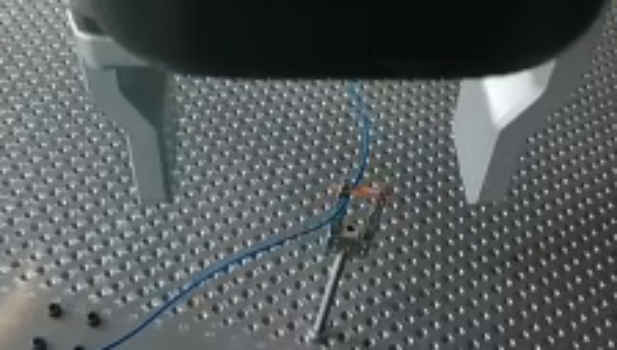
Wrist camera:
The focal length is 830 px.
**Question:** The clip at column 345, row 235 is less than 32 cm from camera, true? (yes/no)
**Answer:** no

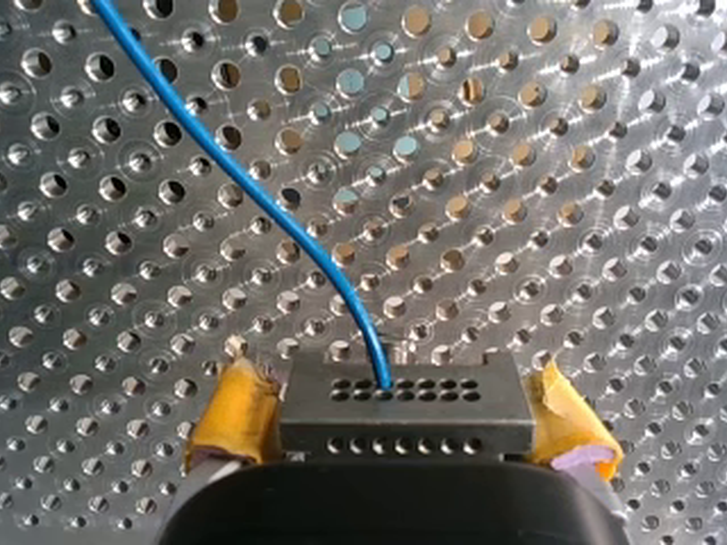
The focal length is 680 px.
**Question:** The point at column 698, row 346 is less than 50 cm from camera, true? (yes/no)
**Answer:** yes

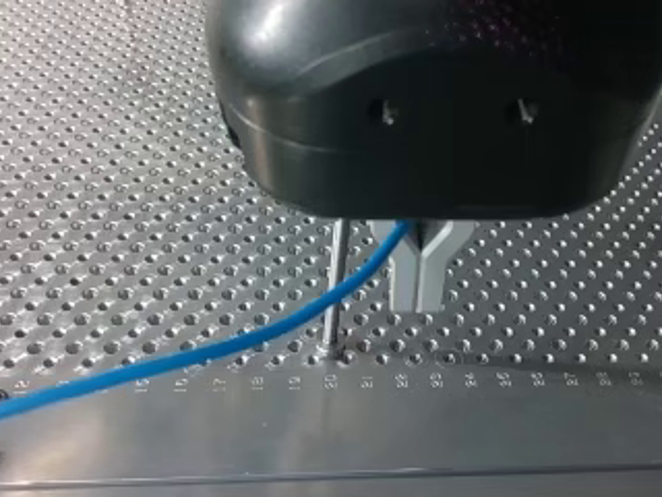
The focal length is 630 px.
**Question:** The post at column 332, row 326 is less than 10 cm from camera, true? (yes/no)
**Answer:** no

